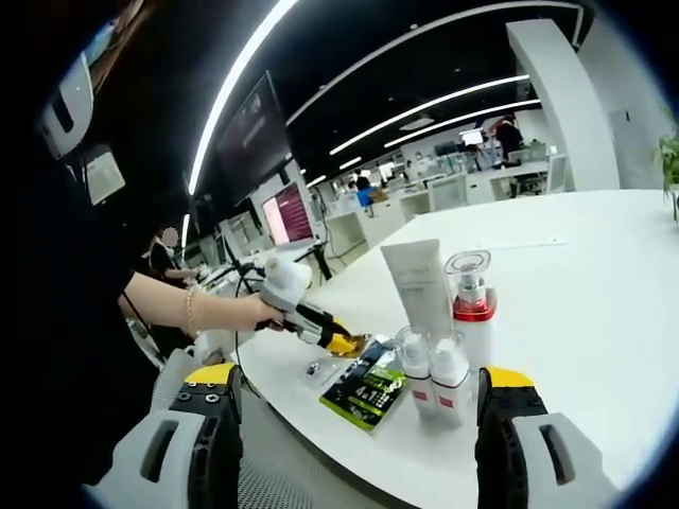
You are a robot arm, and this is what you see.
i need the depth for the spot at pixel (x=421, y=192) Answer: about 2.521 metres
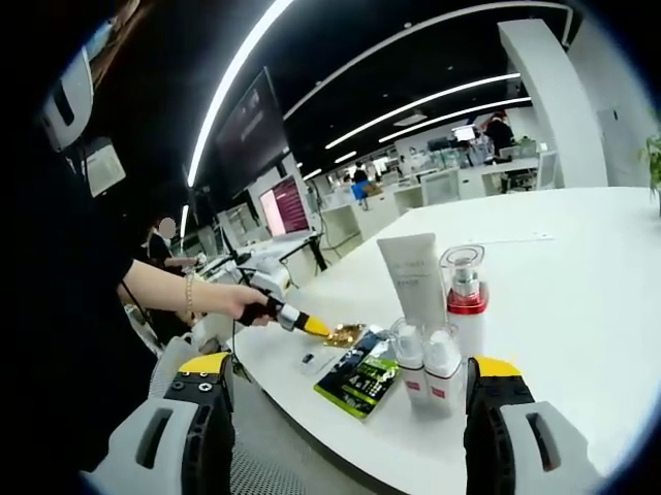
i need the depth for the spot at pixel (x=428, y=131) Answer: about 4.480 metres
